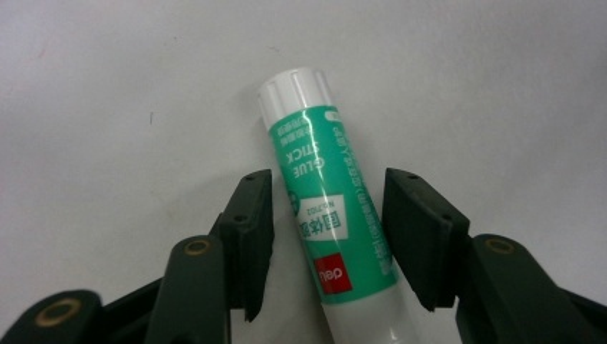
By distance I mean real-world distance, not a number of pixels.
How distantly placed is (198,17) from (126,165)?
0.066m

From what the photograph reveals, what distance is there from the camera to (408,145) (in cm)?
12.4

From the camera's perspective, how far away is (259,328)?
102 millimetres

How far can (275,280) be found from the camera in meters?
0.106

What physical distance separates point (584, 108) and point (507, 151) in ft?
0.155

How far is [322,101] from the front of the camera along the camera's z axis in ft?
0.322

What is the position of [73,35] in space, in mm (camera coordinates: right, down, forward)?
(-89, -53, 119)

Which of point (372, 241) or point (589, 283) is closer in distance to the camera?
point (372, 241)

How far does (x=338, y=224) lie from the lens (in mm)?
88

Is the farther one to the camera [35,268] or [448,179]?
[448,179]

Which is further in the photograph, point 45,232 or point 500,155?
point 500,155

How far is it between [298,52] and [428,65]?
0.187 ft

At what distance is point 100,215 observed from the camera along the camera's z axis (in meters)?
0.105

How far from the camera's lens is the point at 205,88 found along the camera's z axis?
120 mm

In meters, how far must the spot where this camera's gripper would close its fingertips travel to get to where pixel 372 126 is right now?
0.033

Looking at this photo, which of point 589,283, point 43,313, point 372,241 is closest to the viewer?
point 43,313

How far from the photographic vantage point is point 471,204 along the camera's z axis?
4.79 inches

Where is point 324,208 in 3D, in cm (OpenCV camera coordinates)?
(0.6, 1.0, 8.9)

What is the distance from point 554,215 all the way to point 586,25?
0.099 m

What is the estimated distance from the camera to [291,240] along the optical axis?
11.0 cm

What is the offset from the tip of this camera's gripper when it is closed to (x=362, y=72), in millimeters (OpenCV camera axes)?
(15, -49, 16)

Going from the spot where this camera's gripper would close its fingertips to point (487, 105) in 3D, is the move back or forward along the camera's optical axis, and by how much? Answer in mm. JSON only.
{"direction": "forward", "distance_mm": 20}

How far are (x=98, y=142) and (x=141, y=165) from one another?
18mm

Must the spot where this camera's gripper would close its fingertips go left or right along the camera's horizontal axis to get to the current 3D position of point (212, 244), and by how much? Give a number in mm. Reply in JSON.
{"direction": "left", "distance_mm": 29}

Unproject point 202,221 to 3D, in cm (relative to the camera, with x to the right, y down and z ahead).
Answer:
(-3.5, 1.7, 10.8)

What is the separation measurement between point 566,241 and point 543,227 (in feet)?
0.034

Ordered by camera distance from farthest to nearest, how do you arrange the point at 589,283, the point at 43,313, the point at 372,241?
1. the point at 589,283
2. the point at 372,241
3. the point at 43,313
